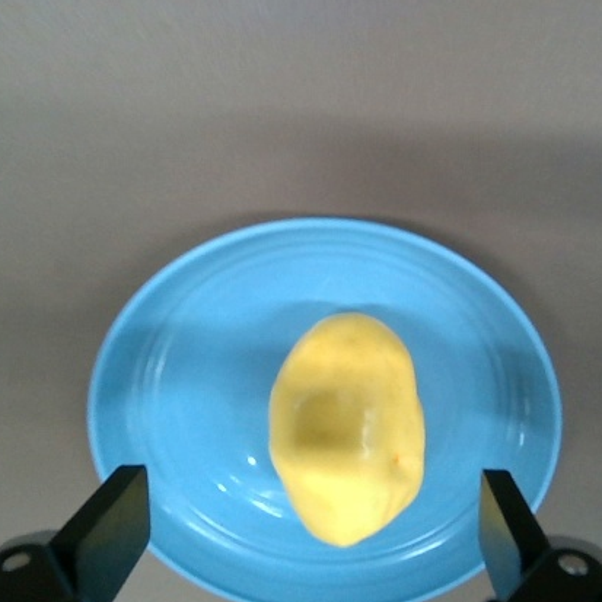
| side shift to align with the potato (mm; use signs: + is right) | +7 |
| gripper advance to level with the plate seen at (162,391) (mm) | 84 |
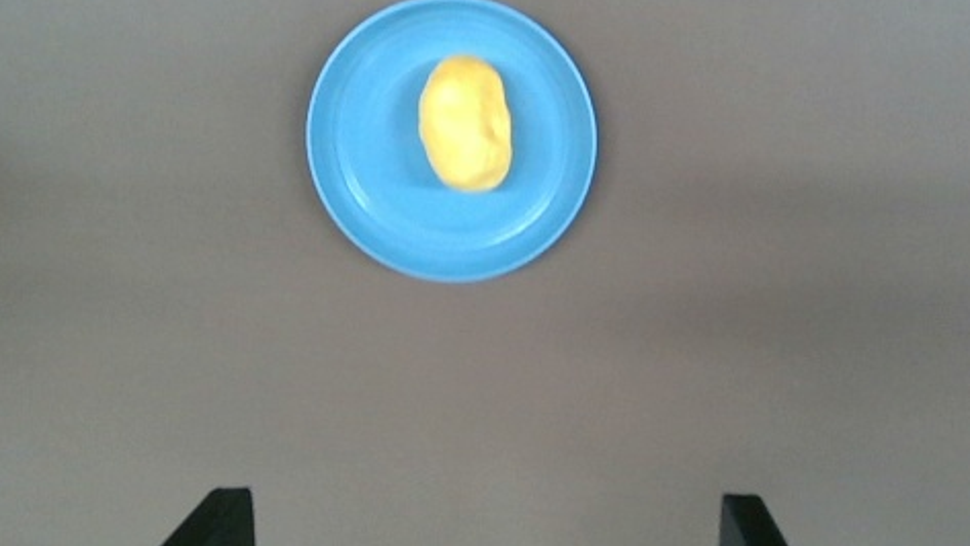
| side shift to align with the potato (mm; positive means right) | -38 |
| gripper advance to level with the plate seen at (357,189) (mm) | 409 |
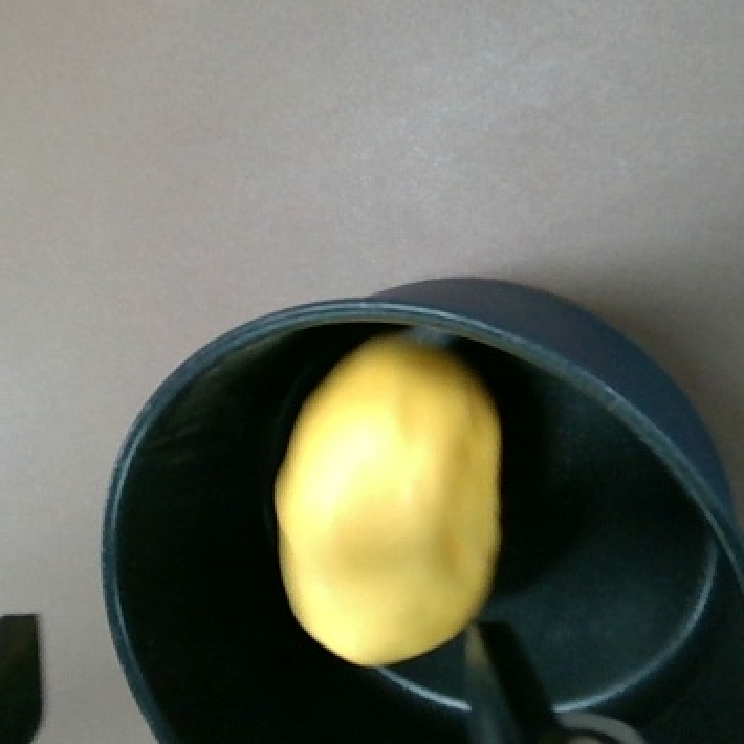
| side shift to align with the potato (mm; positive means right) | +29 |
| gripper advance to level with the pot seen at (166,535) (mm) | 79 |
